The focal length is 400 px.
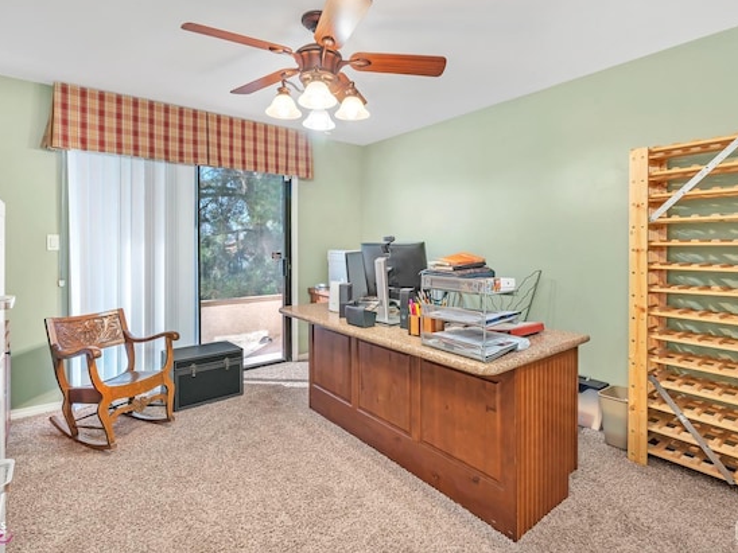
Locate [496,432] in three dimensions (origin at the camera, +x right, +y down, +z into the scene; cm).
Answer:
(56, 69, 181)

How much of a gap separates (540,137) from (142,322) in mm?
3686

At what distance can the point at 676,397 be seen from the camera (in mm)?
2497

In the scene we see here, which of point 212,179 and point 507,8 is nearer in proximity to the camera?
point 507,8

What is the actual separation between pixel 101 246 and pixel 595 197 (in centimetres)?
386

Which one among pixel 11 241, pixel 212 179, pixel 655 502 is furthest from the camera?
pixel 212 179

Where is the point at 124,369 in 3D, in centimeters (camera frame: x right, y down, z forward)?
(-209, 79, 338)

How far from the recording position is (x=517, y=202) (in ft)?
11.2

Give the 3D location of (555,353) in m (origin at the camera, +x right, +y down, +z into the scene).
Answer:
(0.87, 0.36, 1.91)

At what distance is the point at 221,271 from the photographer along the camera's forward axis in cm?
400

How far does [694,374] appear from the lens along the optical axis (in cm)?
254

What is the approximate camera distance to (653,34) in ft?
7.82

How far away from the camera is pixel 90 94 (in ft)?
10.1

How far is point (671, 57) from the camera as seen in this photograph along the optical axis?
2.56 m

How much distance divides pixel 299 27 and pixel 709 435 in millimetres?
3292

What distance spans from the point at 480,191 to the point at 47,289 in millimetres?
3692

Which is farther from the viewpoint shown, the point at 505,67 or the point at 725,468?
the point at 505,67

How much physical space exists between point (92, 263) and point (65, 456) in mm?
1502

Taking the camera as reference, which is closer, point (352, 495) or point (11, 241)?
point (352, 495)

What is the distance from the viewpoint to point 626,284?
281 centimetres

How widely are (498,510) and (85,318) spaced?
9.70 ft

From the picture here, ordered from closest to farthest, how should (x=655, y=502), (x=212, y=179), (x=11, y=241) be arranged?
(x=655, y=502)
(x=11, y=241)
(x=212, y=179)

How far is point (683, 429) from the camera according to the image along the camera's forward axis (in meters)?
2.37
